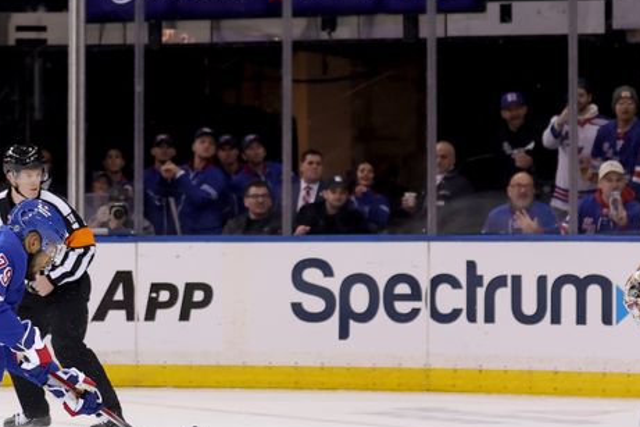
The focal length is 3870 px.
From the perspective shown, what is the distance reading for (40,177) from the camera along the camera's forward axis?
579 inches

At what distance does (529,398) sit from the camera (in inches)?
747

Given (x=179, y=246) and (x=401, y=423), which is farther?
(x=179, y=246)

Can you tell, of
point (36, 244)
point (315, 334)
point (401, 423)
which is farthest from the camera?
point (315, 334)

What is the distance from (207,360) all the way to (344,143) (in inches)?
52.3

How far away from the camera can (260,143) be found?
20.3 meters

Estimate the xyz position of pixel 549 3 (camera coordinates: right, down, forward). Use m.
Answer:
(1.16, -1.06, 19.63)

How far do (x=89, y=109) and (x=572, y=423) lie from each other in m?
4.52

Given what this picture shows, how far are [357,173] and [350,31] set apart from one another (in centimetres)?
74

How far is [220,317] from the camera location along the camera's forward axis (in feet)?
65.7

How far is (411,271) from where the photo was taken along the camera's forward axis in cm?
1968

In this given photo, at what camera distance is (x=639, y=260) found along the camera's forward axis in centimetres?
1894

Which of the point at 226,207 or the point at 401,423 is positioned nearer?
the point at 401,423

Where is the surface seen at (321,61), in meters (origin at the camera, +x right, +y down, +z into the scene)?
(0.01, -0.79, 20.15)

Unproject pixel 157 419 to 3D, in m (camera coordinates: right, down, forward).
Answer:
(-0.71, 0.90, 17.03)

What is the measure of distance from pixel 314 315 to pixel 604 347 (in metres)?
1.66

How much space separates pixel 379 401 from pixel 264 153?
2.13m

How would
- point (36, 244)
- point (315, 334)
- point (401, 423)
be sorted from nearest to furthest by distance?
point (36, 244) < point (401, 423) < point (315, 334)

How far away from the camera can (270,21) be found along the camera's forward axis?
800 inches

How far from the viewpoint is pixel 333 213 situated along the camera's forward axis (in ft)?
65.7

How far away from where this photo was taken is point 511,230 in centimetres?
1959

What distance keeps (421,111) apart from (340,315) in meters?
1.12

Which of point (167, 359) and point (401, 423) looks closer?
point (401, 423)
